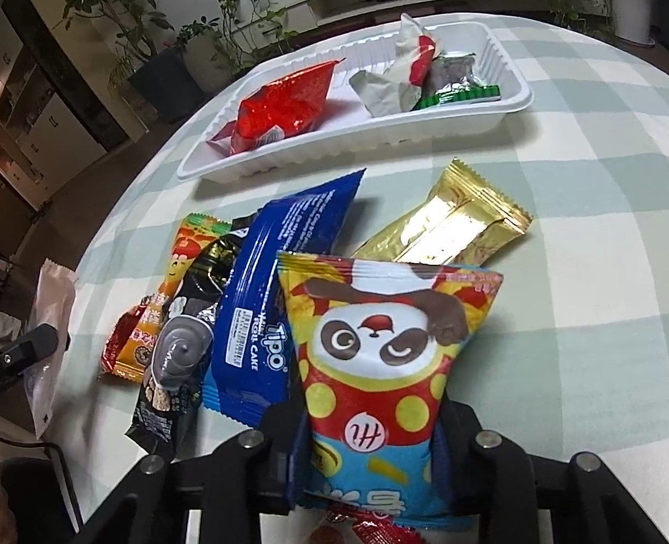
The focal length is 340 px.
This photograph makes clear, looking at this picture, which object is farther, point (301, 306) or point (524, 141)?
point (524, 141)

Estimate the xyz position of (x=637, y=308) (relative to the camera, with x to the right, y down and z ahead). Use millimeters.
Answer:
(126, 14, 100)

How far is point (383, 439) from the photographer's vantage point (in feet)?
0.273

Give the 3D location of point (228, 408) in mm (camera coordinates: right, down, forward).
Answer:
(-53, 65, 150)

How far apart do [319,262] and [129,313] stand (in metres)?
0.162

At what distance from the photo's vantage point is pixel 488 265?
14.2cm

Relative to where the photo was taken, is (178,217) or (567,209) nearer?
(567,209)

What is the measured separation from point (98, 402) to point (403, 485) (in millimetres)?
229

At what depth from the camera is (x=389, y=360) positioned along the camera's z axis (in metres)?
0.089

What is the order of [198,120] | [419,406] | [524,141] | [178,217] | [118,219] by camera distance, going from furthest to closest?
[198,120], [118,219], [178,217], [524,141], [419,406]

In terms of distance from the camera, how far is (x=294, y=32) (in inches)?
60.61

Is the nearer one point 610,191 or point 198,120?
point 610,191

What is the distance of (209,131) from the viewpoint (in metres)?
0.295

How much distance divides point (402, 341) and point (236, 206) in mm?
189

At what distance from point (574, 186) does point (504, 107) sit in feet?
0.200

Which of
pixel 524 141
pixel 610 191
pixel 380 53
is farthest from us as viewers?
pixel 380 53

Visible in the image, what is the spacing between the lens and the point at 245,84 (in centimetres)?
34.7

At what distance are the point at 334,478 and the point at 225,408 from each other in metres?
0.085

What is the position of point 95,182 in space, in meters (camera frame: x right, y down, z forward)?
(-2.209, -0.832, 2.485)

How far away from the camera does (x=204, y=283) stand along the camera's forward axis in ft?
0.573

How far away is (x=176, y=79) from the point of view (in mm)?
1894

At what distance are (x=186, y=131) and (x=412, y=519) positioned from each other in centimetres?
48.9

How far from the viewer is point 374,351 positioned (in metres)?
0.091
